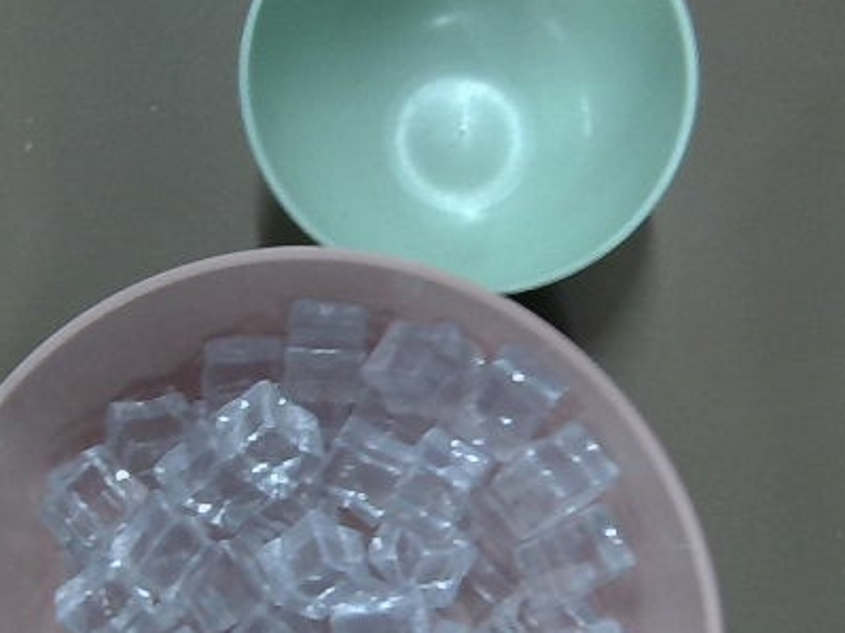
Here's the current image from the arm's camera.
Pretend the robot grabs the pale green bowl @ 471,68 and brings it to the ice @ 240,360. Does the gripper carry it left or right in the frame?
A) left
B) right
A
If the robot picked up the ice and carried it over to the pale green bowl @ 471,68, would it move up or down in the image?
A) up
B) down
A
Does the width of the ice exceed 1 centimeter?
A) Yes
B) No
A
